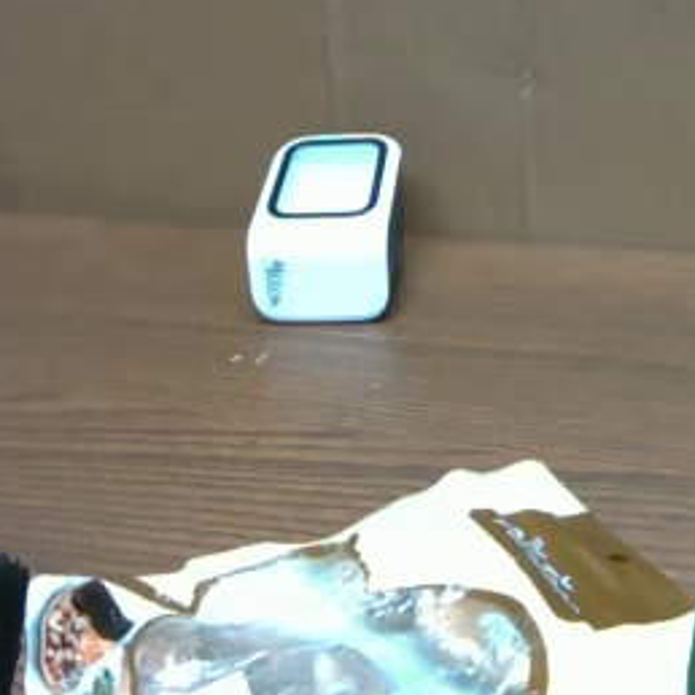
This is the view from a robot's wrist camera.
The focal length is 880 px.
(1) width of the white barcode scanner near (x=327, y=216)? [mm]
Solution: 96 mm
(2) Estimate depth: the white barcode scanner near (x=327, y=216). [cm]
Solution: 55.4 cm
